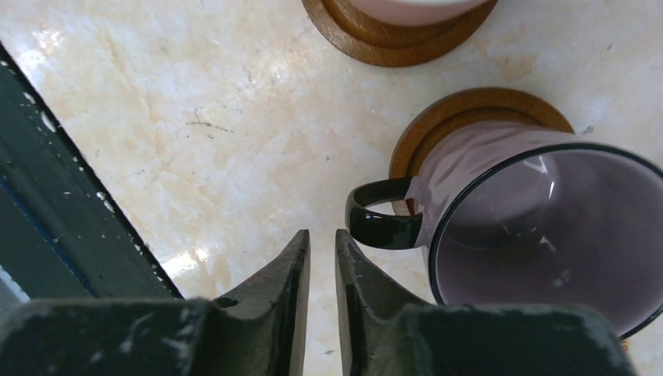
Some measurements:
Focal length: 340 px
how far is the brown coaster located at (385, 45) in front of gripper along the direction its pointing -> I'd say 9.9 centimetres.
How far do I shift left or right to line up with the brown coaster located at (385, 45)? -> About 3.4 centimetres right.
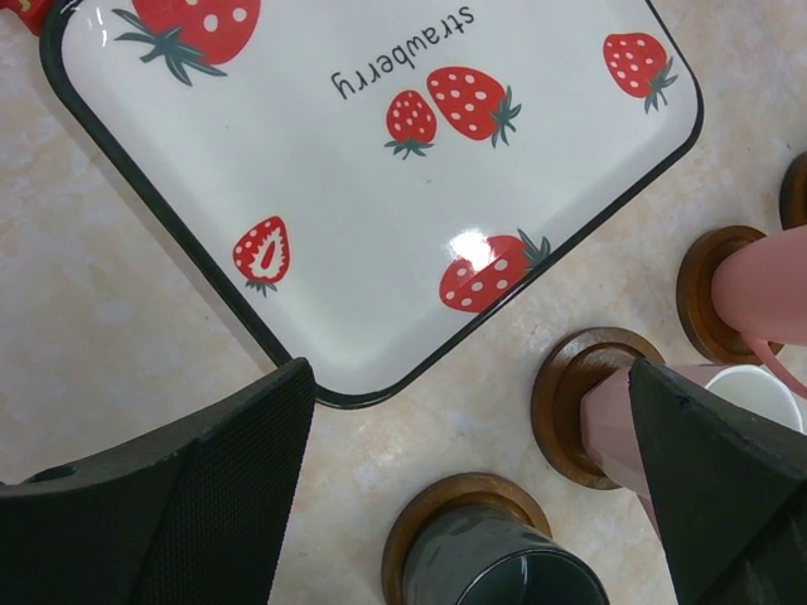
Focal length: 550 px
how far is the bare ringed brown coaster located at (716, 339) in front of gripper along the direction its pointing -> I'd say 15.8 centimetres.
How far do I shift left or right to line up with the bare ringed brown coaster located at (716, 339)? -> About 18.1 centimetres right.
